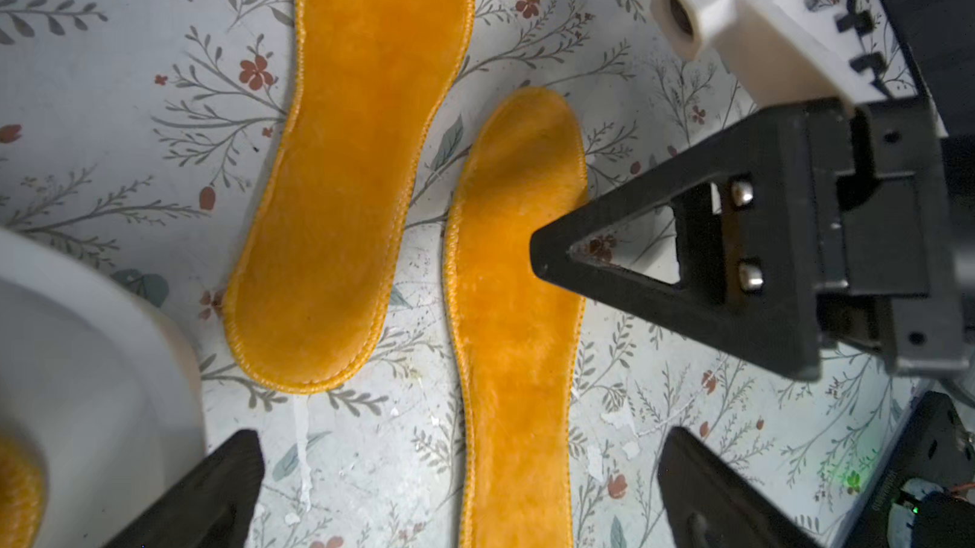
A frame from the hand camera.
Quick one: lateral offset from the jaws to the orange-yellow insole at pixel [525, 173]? Right: 0.033 metres
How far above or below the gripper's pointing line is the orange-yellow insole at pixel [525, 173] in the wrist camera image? Up: 0.018 metres
